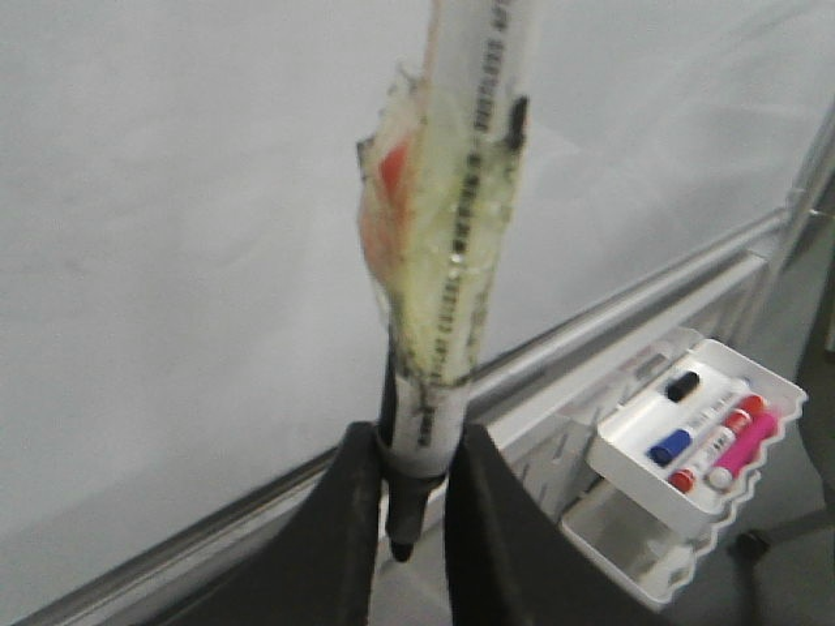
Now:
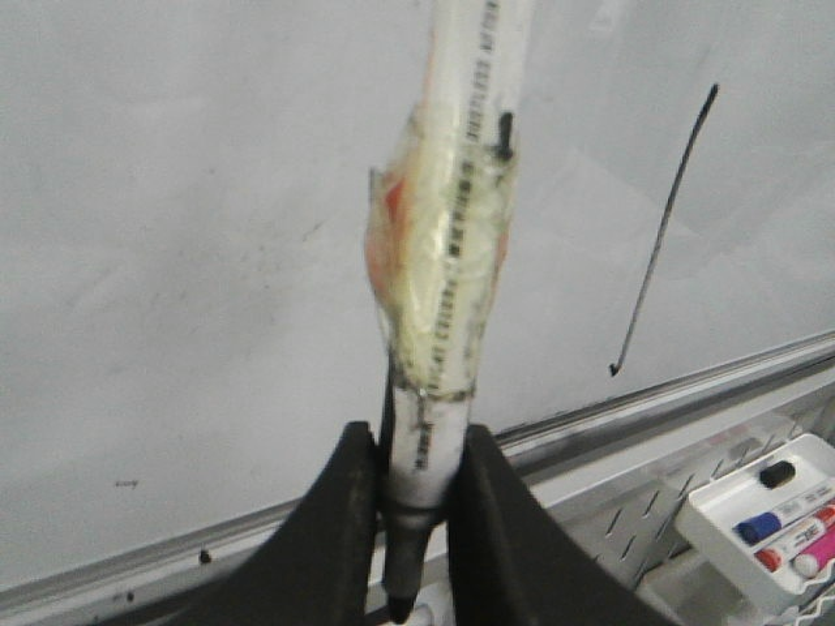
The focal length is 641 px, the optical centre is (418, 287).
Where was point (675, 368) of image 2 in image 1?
[572, 302]
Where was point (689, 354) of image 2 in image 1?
[586, 284]
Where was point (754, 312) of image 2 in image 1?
[650, 228]
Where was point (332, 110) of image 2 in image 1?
out of view
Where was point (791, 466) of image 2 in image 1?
[695, 375]
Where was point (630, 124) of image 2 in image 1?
out of view
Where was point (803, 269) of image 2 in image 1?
[695, 174]
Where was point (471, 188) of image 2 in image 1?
moved
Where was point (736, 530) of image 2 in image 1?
[648, 454]
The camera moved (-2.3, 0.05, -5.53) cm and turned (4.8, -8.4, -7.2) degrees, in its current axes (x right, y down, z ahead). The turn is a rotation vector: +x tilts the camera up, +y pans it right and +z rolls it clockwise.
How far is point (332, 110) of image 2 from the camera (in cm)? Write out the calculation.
Same point in image 1: out of view, so can't triangulate
Depth by eye ≈ 14.6 cm
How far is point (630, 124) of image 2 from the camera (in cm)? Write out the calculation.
Same point in image 1: out of view, so can't triangulate
Depth by eye ≈ 21.2 cm
